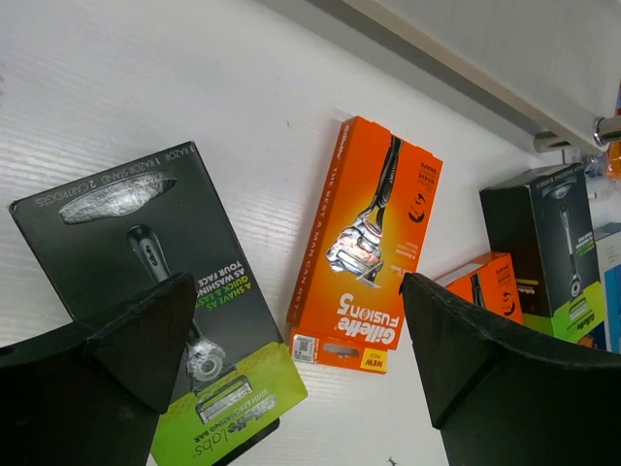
What's the z-distance of the point at (73, 179) from the camera? Give it in m. Leave out the unit.
0.232
What's the z-distance of the point at (358, 333) from the camera? Give it in m. Leave out the unit.
0.304
What's the z-distance of the point at (238, 110) from the camera? Give it in m. Leave out the unit.
0.279
What's the z-distance of the point at (601, 22) from the camera? Give it in m. Leave out the unit.
0.378
What's the z-distance of the point at (437, 416) from the camera? Give it in m. Leave out the unit.
0.112
What's the z-distance of the point at (112, 252) from the camera? Give it in m. Leave out the unit.
0.193
i need the depth for the point at (404, 421)
Give it in m. Leave out the unit.
0.360
Straight-line distance, the point at (238, 110) to the point at (358, 333)? Give it in m. Leave out the unit.
0.195
